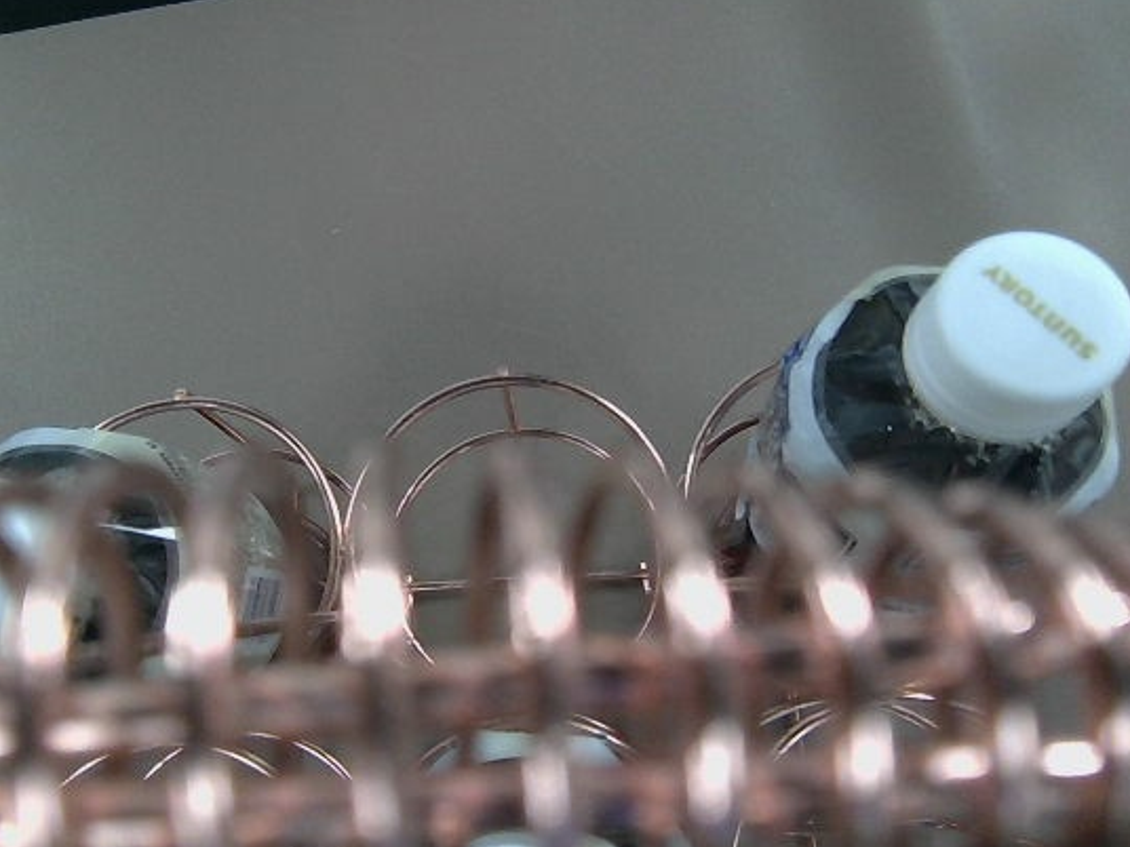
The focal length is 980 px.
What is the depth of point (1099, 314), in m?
0.156
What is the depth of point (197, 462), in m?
0.375
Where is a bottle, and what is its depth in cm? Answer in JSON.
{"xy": [975, 367], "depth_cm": 15.8}
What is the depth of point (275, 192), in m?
0.408
